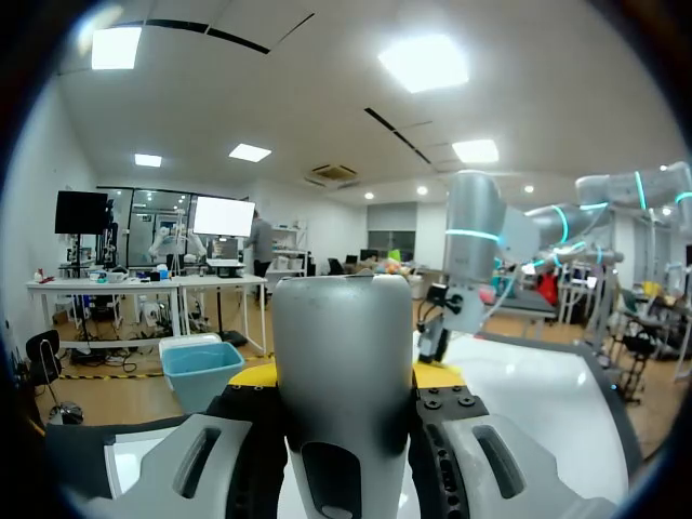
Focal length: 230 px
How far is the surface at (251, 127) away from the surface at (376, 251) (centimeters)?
449.7 cm
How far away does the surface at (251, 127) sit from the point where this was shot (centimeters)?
242.3 cm
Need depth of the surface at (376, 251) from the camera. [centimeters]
617.7 cm
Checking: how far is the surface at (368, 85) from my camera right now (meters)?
1.698 m
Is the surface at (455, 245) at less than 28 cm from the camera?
no
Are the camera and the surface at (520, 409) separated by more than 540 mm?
no
